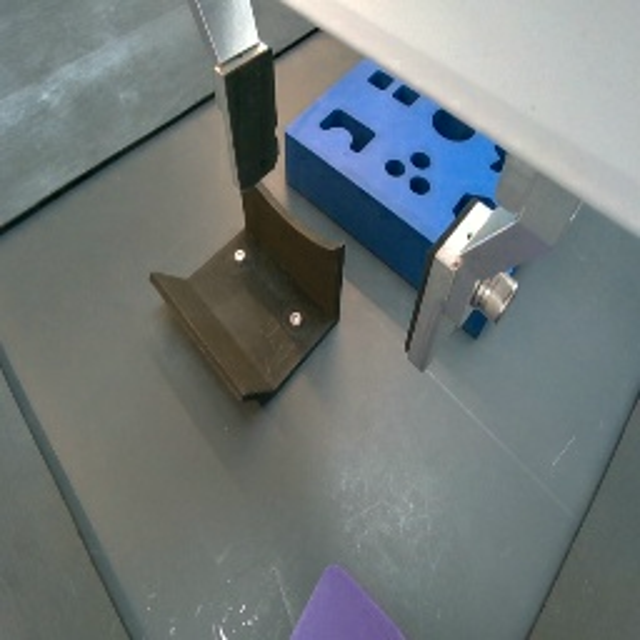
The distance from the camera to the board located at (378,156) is 36.1 centimetres.
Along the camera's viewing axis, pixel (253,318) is 33.5 centimetres out.
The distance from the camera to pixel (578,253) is 37.8 centimetres.
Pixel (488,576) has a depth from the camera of 25.6 centimetres.
